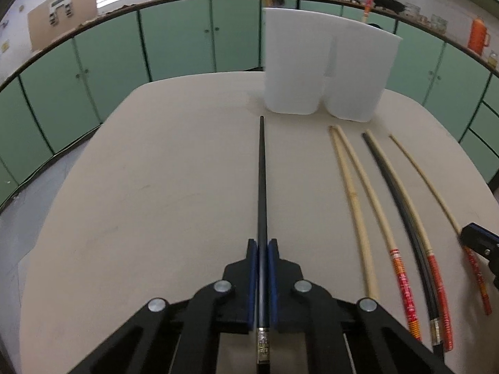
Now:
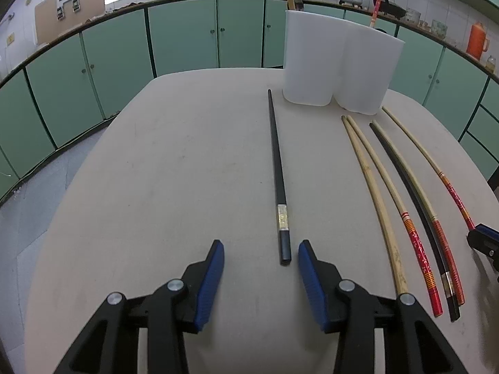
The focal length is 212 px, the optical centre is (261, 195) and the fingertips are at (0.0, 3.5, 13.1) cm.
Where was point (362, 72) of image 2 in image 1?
[353, 74]
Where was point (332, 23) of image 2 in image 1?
[317, 19]
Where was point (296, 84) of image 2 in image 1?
[278, 91]
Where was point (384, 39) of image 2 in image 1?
[378, 35]
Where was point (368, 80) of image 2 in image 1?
[359, 82]
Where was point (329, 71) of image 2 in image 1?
[315, 74]
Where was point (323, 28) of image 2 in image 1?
[307, 25]
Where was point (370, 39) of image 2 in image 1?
[362, 35]
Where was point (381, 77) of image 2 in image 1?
[375, 78]
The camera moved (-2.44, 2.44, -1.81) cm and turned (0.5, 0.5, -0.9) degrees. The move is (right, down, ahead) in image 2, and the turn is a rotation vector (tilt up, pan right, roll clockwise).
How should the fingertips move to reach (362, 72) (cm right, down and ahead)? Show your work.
Same point in image 1: (353, 74)
Lens distortion: too large to triangulate
Estimated depth ≈ 20.8 cm
Right of the camera ≈ 12.5 cm
Down from the camera ≈ -15.3 cm
Offset = (right, down, depth) - fingertips = (12.5, -15.3, 20.8) - (0.0, 3.5, 13.1) = (12.5, -18.8, 7.7) cm
Between the fingers? no
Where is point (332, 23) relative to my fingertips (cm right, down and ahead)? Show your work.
Same point in image 1: (317, 19)
Lens distortion: too large to triangulate
Estimated depth ≈ 16.1 cm
Right of the camera ≈ 7.6 cm
Down from the camera ≈ -18.6 cm
Offset = (right, down, depth) - fingertips = (7.6, -18.6, 16.1) - (0.0, 3.5, 13.1) = (7.6, -22.1, 3.0) cm
Between the fingers? no
